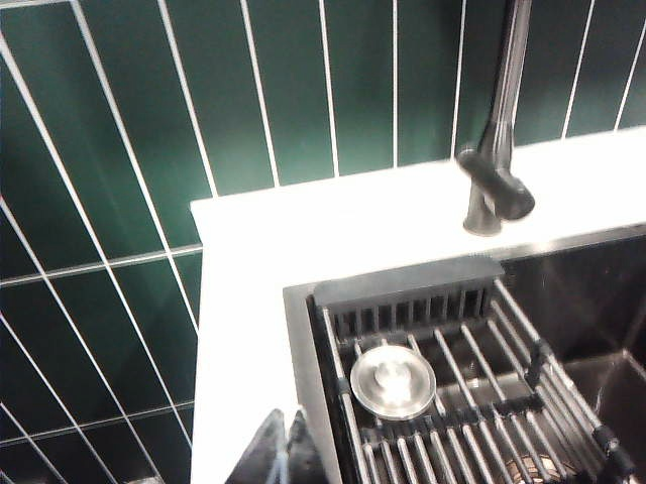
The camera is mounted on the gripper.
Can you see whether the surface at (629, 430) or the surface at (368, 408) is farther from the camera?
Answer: surface at (629, 430)
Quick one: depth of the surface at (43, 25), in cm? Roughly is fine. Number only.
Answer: 43
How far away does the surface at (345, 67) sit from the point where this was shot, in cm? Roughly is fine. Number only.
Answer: 51
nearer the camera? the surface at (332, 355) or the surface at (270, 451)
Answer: surface at (270, 451)
